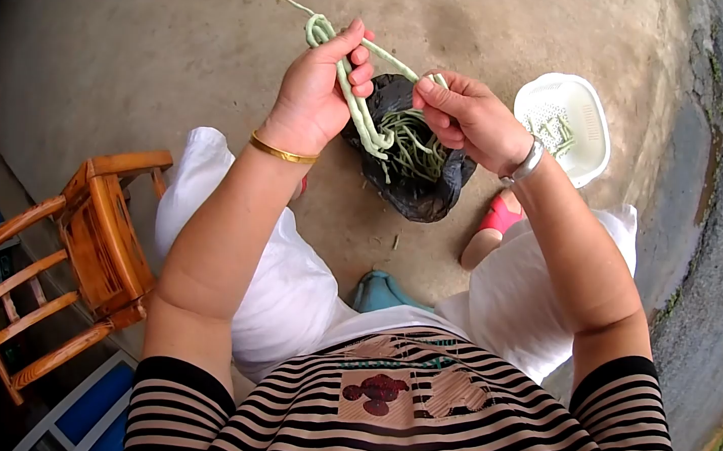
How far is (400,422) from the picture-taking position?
20.8cm

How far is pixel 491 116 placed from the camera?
9.03 inches

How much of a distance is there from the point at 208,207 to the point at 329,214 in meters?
0.501

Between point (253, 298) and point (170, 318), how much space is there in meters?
0.117

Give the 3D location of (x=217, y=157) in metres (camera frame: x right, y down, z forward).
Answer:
(-0.180, -0.084, 0.351)

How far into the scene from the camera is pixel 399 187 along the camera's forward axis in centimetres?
65.1

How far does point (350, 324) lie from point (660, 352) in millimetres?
1562

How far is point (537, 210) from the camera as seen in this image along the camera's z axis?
259mm

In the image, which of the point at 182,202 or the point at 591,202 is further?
the point at 591,202

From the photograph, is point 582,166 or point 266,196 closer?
point 266,196

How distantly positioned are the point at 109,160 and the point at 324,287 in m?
0.570

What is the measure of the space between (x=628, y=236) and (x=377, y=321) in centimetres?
34.8

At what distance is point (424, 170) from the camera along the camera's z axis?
665 mm

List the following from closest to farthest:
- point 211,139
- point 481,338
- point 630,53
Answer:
point 211,139
point 481,338
point 630,53

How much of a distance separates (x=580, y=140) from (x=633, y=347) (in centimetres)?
63.0

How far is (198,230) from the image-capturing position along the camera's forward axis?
0.248m

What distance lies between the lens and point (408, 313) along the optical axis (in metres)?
0.404

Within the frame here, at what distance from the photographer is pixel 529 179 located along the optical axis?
0.248 meters

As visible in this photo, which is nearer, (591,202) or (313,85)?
(313,85)

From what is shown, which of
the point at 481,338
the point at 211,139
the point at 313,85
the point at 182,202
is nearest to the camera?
the point at 313,85

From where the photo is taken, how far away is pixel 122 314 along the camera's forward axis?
52.4 centimetres

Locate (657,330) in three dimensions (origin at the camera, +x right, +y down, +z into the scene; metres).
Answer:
(1.307, 0.475, 0.848)

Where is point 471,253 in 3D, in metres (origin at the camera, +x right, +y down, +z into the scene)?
(0.254, 0.066, 0.689)
